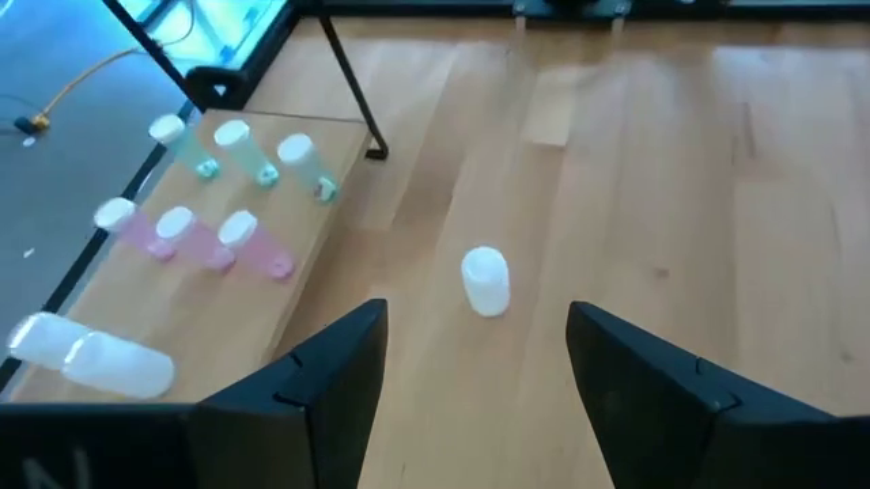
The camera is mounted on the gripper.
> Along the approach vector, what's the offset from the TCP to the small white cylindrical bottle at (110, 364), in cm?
~13.6 centimetres.
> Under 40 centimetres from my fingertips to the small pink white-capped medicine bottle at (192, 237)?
Yep.
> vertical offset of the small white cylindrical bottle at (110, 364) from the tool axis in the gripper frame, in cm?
10.7 centimetres down.
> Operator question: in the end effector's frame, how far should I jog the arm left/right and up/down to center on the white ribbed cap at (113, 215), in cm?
25.7 centimetres left, 3.3 centimetres down.
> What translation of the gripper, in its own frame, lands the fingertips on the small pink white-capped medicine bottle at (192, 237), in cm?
19.0 centimetres left, 4.5 centimetres down, 20.4 centimetres forward.
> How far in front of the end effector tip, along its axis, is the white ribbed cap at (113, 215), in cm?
~22.0 centimetres.
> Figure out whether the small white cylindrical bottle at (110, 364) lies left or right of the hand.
Left.
